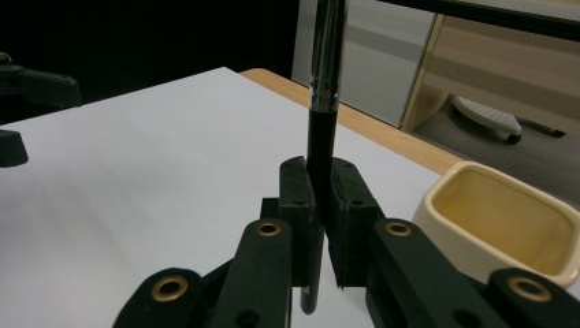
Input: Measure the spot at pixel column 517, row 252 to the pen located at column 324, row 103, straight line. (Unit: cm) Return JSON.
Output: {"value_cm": 22.6}
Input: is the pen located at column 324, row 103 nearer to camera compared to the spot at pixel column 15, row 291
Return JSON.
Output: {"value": true}
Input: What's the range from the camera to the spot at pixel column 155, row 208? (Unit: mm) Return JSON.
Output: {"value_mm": 310}
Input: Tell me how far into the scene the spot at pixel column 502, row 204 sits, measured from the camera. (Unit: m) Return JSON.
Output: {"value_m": 0.217}
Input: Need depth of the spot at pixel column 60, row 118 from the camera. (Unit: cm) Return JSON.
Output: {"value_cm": 43.6}
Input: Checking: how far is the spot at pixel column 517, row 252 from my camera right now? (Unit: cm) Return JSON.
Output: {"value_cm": 22.1}
